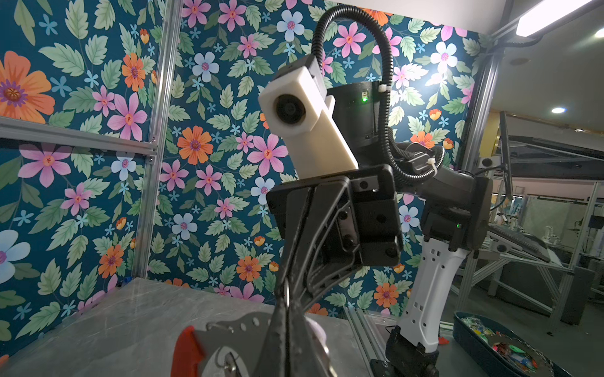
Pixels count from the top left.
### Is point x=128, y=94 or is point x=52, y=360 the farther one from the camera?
point x=128, y=94

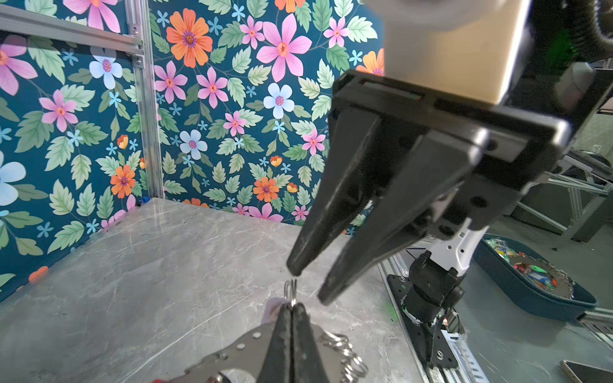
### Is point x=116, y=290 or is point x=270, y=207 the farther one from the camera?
point x=270, y=207

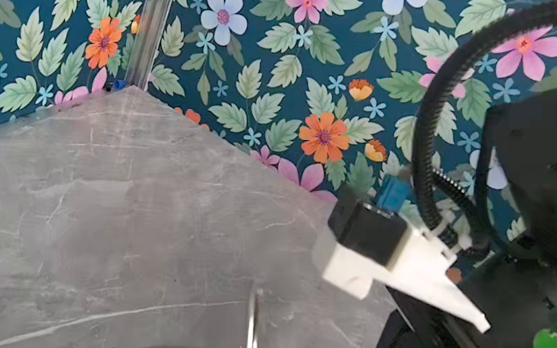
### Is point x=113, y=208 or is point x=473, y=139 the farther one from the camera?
point x=473, y=139

